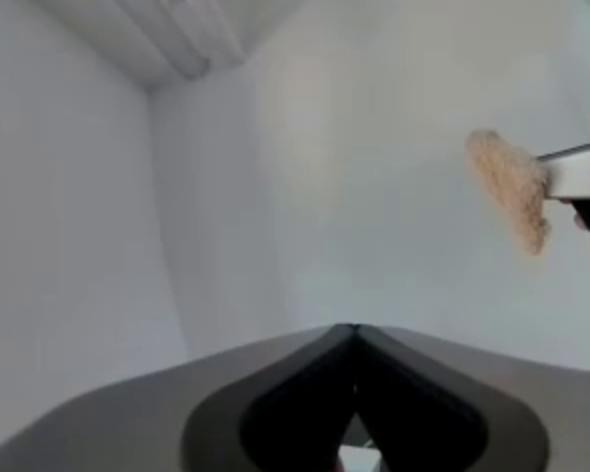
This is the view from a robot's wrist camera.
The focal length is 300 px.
Operator: Of the spot at column 125, row 273 and the spot at column 209, row 339, is the latter farther from the camera?
A: Yes B: No
Robot: A
Operator: Give an estimate of the distance between the spot at column 573, row 109 and the spot at column 237, row 253.
A: 163.3 cm B: 78.0 cm
Robot: A
Operator: What distance separates the spot at column 209, row 339 from the spot at column 381, row 179?
A: 98.9 cm B: 186.4 cm
Robot: A
Operator: distance camera the spot at column 237, row 253
A: 59.5 cm B: 27.9 cm C: 270.0 cm D: 126.7 cm
Robot: D
